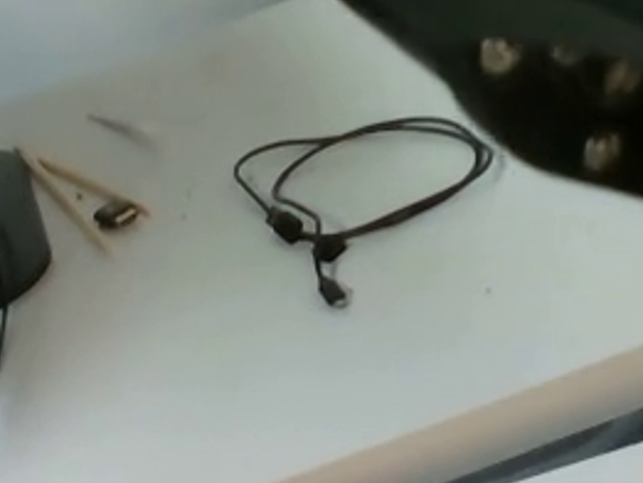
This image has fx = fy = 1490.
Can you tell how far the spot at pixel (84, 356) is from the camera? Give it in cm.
78.2

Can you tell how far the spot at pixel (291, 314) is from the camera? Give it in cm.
74.7

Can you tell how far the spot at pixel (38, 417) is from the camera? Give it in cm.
74.9

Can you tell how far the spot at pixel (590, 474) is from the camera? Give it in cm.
58.3

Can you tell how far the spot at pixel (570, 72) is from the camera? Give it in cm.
19.2

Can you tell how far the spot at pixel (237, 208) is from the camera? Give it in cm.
85.8

